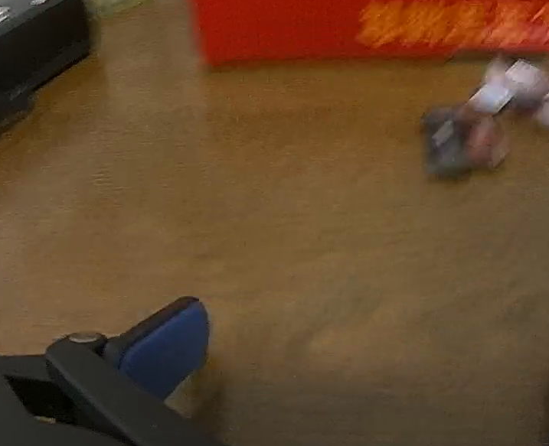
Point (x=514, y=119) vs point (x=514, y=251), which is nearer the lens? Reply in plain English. Point (x=514, y=251), it seems.
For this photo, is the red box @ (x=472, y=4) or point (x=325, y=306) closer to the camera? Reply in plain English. It looks like point (x=325, y=306) is nearer.
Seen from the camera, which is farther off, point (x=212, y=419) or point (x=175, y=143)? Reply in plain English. The farther one is point (x=175, y=143).
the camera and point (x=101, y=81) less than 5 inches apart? no
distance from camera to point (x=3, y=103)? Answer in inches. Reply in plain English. 10.6 inches.
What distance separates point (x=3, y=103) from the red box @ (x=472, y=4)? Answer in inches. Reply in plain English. About 9.6 inches.
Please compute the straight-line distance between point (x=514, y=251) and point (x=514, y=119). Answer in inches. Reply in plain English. Close to 3.3 inches.
